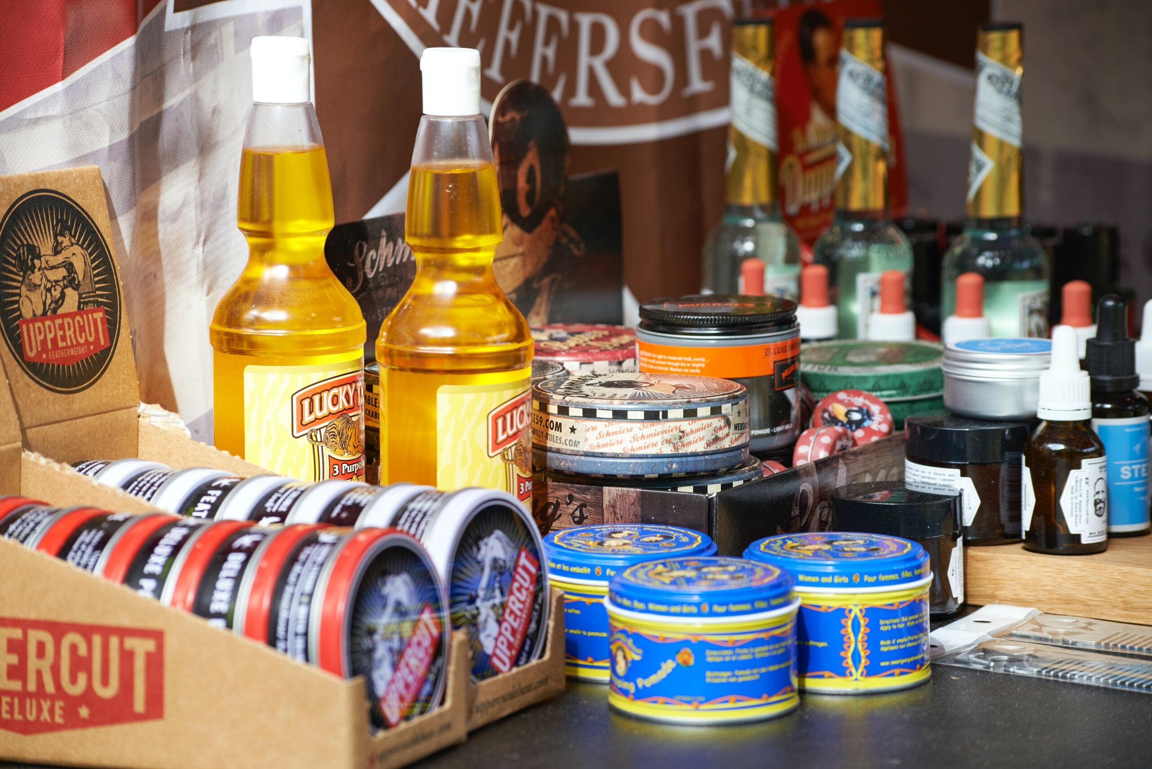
A ruler laid along the round metal tin lid at (638, 393) would read about 0.102 metres.
The width of the yellow liquid bottle at (455, 318) is 0.063 metres.
The segment joining the green glass bottle at (861, 184) and the yellow liquid bottle at (455, 318) has a length of 0.542 metres.
